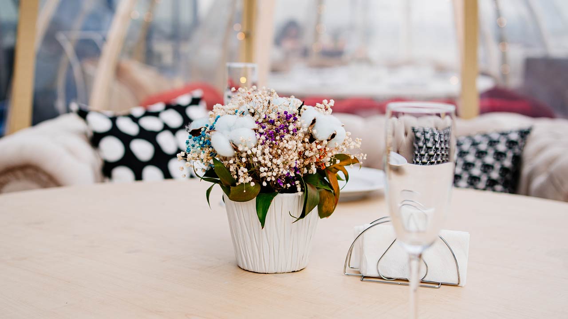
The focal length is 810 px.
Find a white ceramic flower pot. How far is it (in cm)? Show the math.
Position in the image: (273, 236)
Edges: (231, 231), (312, 238)
Size in the image = √((312 - 231)² + (238 - 231)²) = 81 px
True size ≈ 10.5 cm
Distance from the camera = focal length × true size / size in the image = 810 × 10.5 / 81 = 105.0 cm
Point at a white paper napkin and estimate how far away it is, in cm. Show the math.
Position in the image: (401, 256)
Edges: (353, 250), (467, 260)
Size in the image = √((467 - 353)² + (260 - 250)²) = 114 px
True size ≈ 14.6 cm
Distance from the camera = focal length × true size / size in the image = 810 × 14.6 / 114 = 103.7 cm
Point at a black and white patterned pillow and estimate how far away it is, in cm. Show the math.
Position in the image: (143, 138)
Edges: (99, 153), (206, 113)
Size in the image = √((206 - 99)² + (153 - 113)²) = 114 px
True size ≈ 30.6 cm
Distance from the camera = focal length × true size / size in the image = 810 × 30.6 / 114 = 217.4 cm
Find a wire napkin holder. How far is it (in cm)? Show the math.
Position in the image: (394, 280)
Edges: (345, 256), (459, 276)
Size in the image = √((459 - 345)² + (276 - 256)²) = 116 px
True size ≈ 14.8 cm
Distance from the camera = focal length × true size / size in the image = 810 × 14.8 / 116 = 103.3 cm
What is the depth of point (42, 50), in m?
2.924
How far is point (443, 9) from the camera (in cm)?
420.1
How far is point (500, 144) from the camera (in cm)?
211.6
